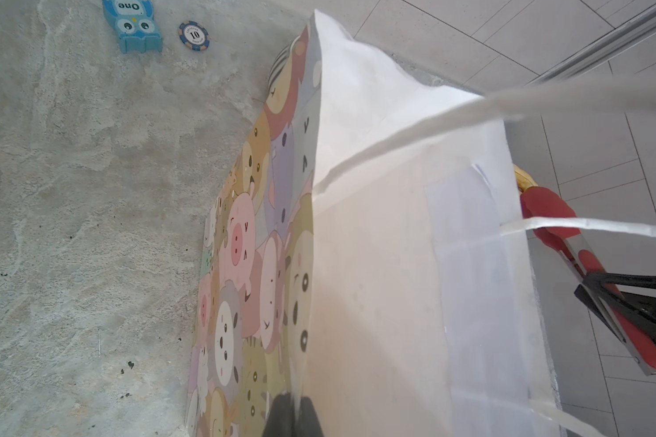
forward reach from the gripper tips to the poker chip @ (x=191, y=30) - 15.8 in.
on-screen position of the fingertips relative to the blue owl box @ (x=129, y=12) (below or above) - Below.
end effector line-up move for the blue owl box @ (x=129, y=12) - 7.1 in left, 5.9 in up.
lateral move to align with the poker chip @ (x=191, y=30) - 4.9 in left.
